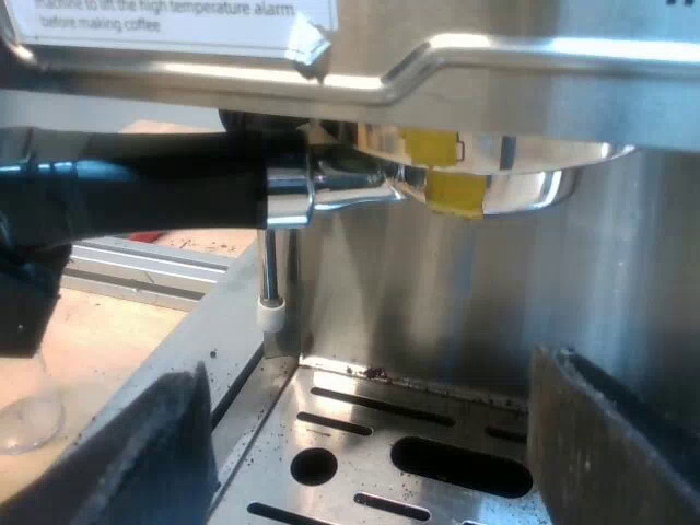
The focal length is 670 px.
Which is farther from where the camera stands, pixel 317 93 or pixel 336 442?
pixel 336 442

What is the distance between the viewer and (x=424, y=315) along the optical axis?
0.954 feet

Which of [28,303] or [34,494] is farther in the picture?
[28,303]

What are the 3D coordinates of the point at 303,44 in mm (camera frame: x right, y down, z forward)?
(-10, -42, 123)

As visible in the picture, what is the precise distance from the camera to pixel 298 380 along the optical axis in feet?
1.03

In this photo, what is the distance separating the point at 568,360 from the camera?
10.5 cm

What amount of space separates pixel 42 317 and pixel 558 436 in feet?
0.45

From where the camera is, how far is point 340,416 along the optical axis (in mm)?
296

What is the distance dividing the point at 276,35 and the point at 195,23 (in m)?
0.02

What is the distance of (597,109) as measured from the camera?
0.12 metres

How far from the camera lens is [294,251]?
11.45 inches

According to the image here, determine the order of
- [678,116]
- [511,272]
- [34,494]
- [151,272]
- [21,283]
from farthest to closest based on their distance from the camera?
[151,272] > [511,272] > [21,283] > [678,116] > [34,494]

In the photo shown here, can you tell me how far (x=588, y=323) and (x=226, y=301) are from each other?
0.20m

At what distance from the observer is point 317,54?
12.3 cm

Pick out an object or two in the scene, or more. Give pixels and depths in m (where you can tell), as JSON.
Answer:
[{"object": "black mass", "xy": [27, 284], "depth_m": 0.170}, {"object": "metal holder", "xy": [481, 186], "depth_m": 0.166}, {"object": "measuring glass", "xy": [22, 416]}, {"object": "steam wand", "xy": [269, 273], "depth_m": 0.295}, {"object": "drip tray", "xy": [361, 421], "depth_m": 0.293}, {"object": "espresso machine", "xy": [492, 66], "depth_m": 0.115}]

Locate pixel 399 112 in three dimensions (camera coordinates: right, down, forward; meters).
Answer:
(0.007, -0.030, 0.125)

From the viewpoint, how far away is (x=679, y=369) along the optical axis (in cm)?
27.0
